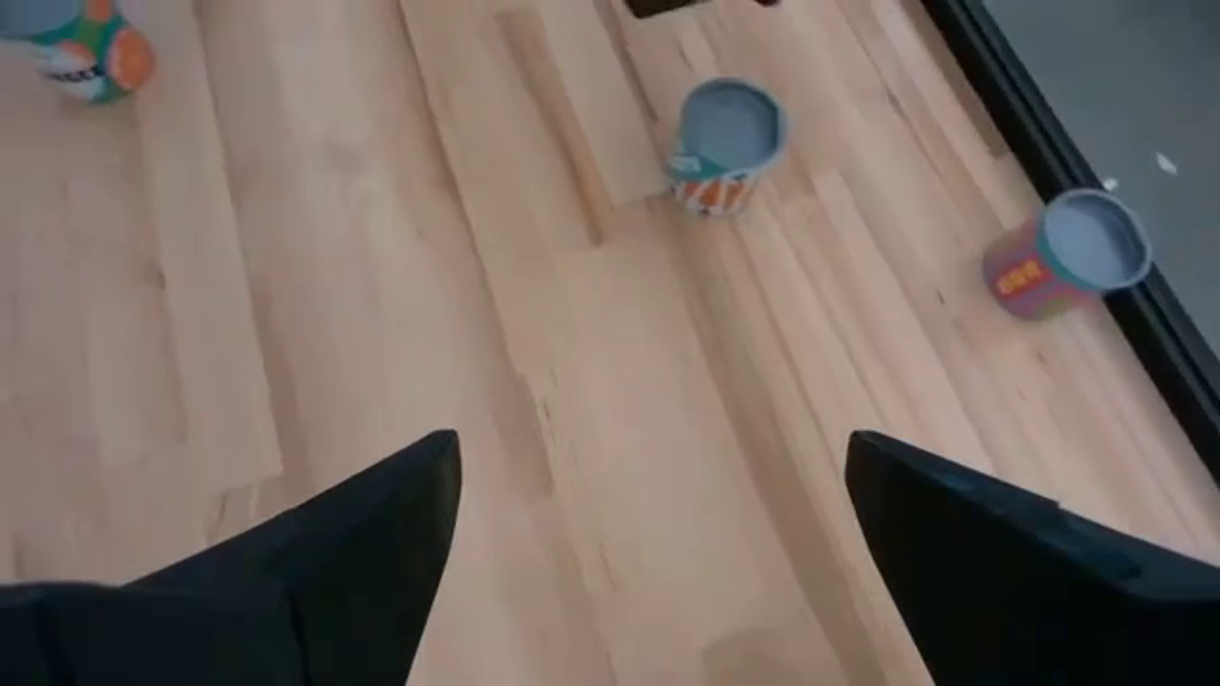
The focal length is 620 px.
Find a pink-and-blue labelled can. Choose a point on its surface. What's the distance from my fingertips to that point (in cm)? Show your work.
Where the fingertips would meet: pixel (667, 453), depth ≈ 10.9 cm
Pink-and-blue labelled can: pixel (1074, 256), depth ≈ 36.4 cm
Forward = object depth − fingertip depth = 36.4 − 10.9 = 25.5 cm
Right of the fingertips ≈ 26.7 cm
Down from the fingertips ≈ -7.3 cm
Distance = √(forward² + right² + down²) = √(25.5² + 26.7² + (-7.3)²) = 37.6 cm
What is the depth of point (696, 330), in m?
0.385
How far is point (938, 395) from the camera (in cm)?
38.7
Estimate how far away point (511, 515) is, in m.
0.343
